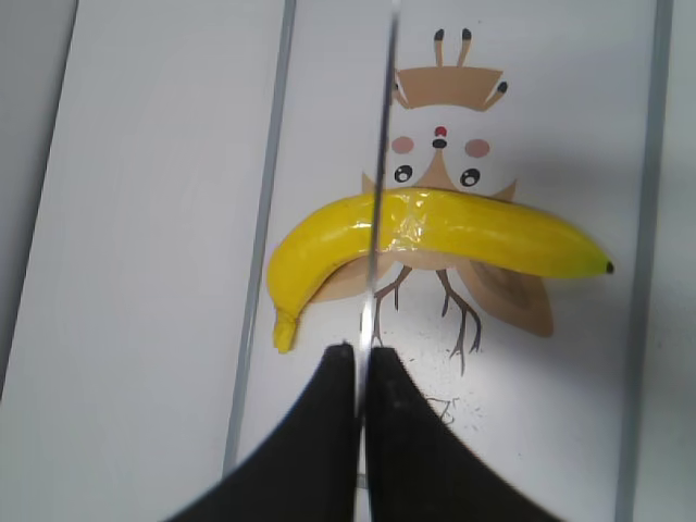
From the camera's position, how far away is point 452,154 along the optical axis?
0.305m

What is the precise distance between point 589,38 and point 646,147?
0.067 meters

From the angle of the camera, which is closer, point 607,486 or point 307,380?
point 607,486

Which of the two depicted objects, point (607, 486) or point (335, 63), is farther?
point (335, 63)

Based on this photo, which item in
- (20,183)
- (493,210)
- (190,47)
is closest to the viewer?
(493,210)

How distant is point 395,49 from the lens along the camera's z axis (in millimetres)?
322

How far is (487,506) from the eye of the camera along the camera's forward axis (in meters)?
0.063

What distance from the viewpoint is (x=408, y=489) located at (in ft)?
0.220

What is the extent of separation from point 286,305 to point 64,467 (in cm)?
20.8

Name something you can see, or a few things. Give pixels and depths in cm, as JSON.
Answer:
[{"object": "banana", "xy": [435, 234], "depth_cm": 27.1}]

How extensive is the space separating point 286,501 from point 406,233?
0.217m

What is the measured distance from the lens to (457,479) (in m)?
0.070

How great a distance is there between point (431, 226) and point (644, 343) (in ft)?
0.399

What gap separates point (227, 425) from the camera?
334mm

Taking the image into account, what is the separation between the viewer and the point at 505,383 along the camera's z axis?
0.286 meters

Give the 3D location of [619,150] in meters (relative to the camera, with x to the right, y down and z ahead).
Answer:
(0.141, -0.050, 0.282)

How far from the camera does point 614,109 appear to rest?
0.934 ft

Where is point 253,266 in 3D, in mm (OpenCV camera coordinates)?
(-61, 14, 336)
